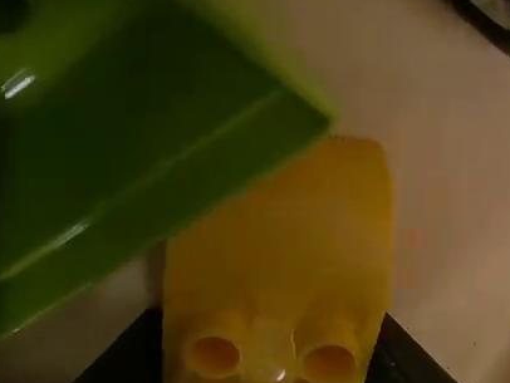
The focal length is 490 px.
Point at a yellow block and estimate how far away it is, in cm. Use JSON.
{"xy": [278, 260], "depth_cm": 6.8}
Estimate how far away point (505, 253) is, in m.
0.093
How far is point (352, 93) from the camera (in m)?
0.079
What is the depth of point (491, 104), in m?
0.080
